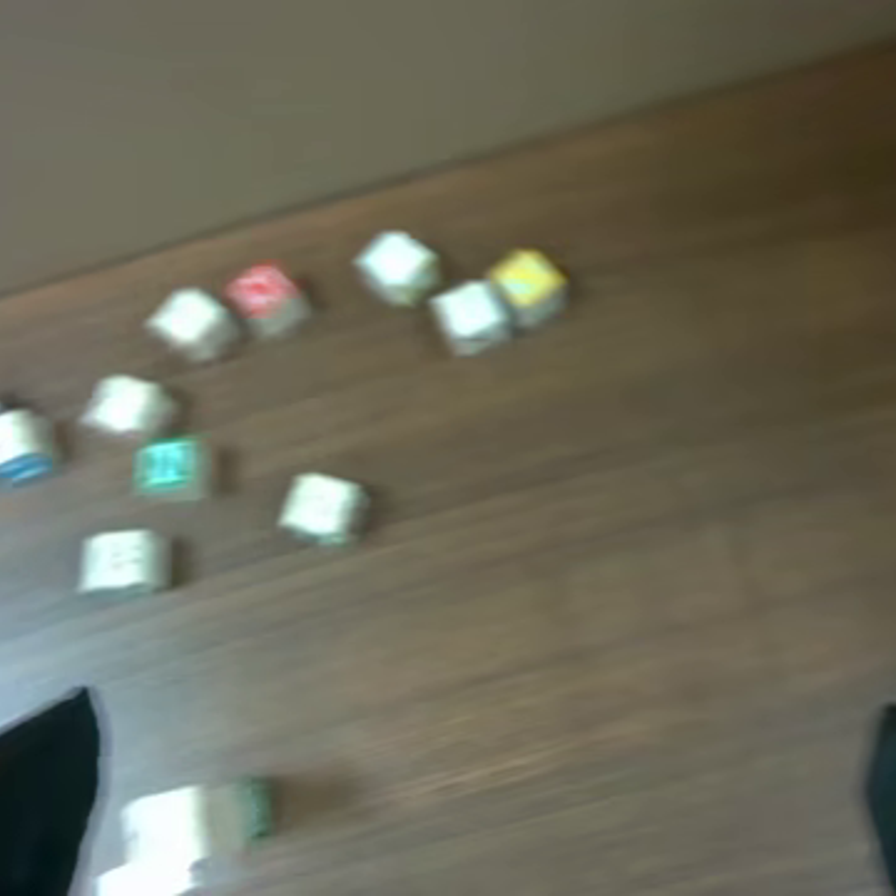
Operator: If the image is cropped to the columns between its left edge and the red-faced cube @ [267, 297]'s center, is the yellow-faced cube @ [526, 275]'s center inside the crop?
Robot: no
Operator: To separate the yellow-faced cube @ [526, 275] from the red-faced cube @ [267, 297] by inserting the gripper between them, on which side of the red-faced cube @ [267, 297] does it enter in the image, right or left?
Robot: right
